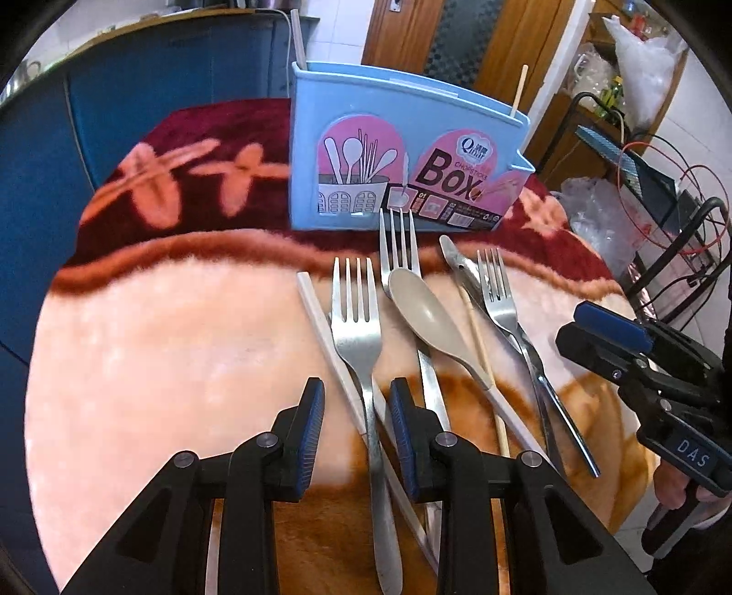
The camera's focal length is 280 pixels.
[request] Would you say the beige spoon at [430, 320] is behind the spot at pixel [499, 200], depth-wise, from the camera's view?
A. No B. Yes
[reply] A
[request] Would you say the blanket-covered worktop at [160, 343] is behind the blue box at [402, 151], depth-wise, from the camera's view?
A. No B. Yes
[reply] A
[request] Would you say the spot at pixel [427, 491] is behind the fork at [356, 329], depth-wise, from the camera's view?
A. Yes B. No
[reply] B
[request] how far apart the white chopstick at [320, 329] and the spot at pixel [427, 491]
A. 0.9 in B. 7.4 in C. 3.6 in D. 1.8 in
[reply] C
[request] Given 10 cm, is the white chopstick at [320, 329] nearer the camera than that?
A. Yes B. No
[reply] B
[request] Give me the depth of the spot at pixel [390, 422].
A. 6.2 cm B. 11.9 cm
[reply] B
